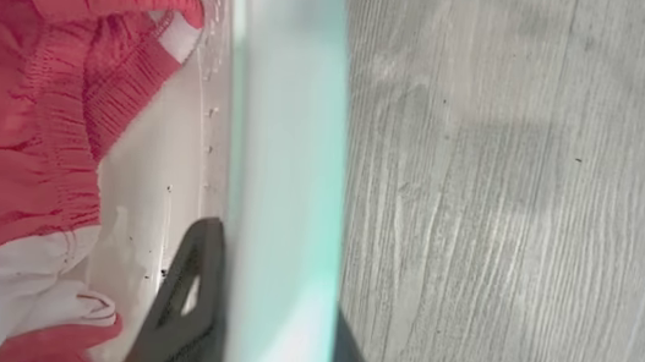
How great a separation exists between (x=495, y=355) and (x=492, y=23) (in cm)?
17.8

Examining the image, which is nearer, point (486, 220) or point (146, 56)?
point (146, 56)

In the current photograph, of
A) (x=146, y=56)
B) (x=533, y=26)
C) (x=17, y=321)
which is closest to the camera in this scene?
(x=17, y=321)

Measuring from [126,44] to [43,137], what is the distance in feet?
0.125

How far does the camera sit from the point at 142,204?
0.211 m

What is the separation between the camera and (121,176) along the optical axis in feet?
0.675

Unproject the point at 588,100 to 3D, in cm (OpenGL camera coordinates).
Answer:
(13.5, 4.2, -32.9)

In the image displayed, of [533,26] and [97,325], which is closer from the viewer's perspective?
[97,325]

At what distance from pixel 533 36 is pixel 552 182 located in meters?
0.077

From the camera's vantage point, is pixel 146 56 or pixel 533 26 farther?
pixel 533 26

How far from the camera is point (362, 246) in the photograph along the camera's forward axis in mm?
337

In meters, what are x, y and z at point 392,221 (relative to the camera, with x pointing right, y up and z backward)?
(0.036, -0.022, -0.336)

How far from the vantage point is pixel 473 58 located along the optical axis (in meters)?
0.323

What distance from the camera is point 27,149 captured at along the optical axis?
0.538ft

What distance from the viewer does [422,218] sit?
33.6 centimetres

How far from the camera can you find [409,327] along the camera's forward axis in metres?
0.345

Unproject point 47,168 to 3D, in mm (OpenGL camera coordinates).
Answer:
(-80, 3, -167)

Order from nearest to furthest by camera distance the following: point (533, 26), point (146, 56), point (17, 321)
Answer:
point (17, 321), point (146, 56), point (533, 26)

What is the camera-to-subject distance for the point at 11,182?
0.161 metres

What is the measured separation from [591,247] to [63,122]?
282mm

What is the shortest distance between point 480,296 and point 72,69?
0.254 meters

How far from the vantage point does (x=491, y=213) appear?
0.337 metres

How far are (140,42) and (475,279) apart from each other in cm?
23.3
